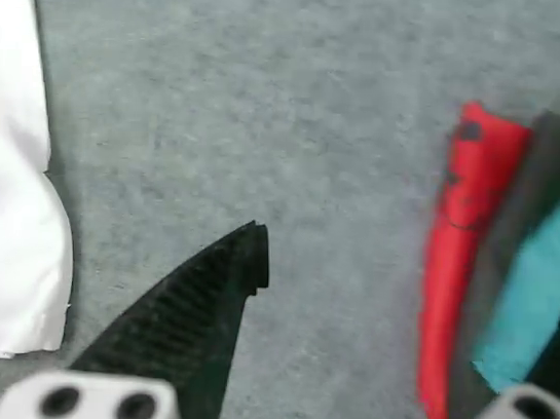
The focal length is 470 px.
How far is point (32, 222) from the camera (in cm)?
24.0
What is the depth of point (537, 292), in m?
0.189
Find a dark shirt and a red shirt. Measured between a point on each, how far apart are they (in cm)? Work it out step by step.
Dark shirt: pixel (538, 182), depth ≈ 21.0 cm
Red shirt: pixel (477, 201), depth ≈ 21.8 cm
Gap in the image plane ≈ 2.6 cm
Depth gap = 21.8 − 21.0 = 0.8 cm
Straight-line distance = √(gap in the image plane² + depth gap²) = √(2.6² + 0.8²) = 2.7 cm
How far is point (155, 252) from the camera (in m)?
0.240
